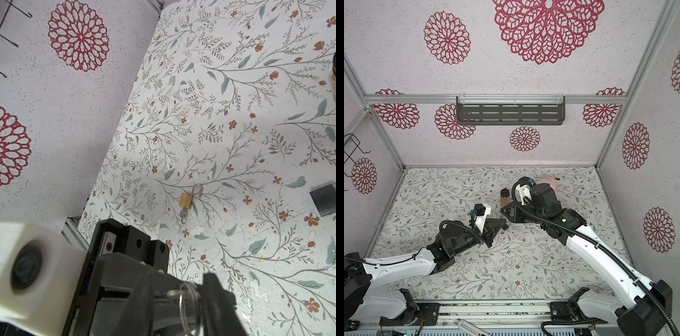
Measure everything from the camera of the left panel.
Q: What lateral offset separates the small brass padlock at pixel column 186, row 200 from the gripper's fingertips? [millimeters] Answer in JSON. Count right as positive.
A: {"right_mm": 19}
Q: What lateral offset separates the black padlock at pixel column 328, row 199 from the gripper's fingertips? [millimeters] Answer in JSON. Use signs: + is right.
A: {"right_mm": 193}
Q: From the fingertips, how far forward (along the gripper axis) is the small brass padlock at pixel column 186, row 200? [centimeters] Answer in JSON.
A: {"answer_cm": 28.7}
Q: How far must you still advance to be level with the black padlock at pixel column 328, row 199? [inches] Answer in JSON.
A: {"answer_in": 6.6}
